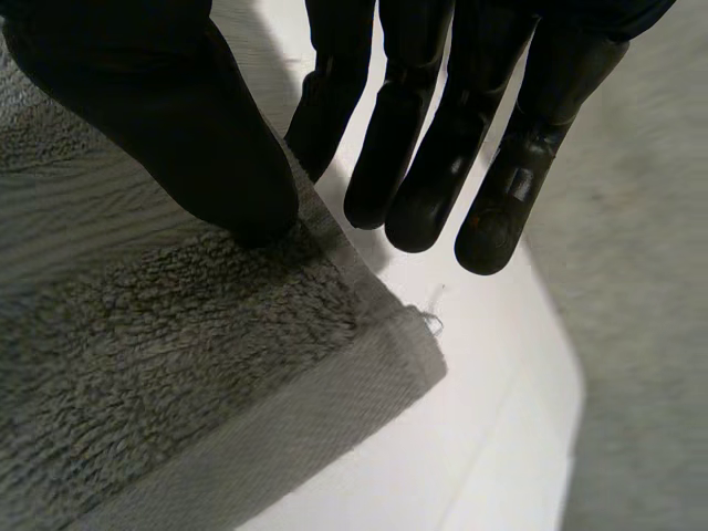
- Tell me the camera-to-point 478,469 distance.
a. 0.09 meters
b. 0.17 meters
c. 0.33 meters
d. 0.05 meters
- c. 0.33 meters
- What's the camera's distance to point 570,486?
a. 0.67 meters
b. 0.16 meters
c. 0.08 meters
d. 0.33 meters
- a. 0.67 meters
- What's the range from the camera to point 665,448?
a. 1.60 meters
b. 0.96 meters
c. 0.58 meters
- c. 0.58 meters
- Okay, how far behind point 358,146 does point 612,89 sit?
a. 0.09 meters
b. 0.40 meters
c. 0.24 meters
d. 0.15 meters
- d. 0.15 meters
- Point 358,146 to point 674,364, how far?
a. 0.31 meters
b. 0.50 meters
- b. 0.50 meters
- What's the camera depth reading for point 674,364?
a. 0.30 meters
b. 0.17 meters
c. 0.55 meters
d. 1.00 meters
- c. 0.55 meters
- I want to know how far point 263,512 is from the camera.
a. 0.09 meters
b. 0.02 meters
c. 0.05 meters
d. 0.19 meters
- d. 0.19 meters
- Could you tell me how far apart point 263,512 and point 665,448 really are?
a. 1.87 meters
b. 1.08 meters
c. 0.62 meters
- c. 0.62 meters
